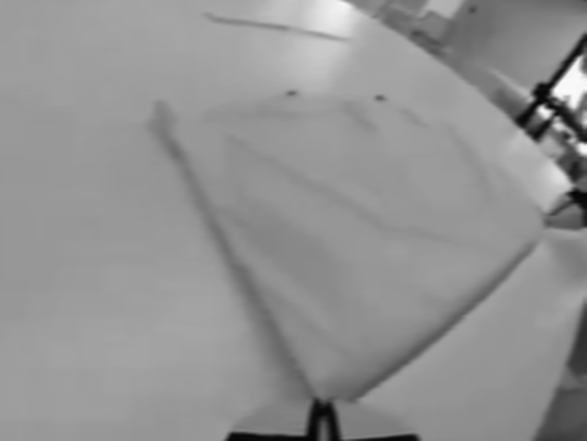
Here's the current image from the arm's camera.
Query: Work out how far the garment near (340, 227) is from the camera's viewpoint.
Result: Looks like 0.185 metres.
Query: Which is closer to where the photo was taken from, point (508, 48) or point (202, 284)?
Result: It's point (202, 284).
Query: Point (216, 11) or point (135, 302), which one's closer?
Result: That's point (135, 302).
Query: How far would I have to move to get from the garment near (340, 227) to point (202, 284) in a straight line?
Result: Just about 0.082 metres.
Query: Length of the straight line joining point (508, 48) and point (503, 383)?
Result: The distance is about 5.361 metres.
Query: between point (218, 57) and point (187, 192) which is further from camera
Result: That's point (218, 57).
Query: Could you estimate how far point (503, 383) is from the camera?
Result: It's 0.157 metres away.
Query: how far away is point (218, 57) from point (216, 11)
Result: Straight line: 0.218 metres.
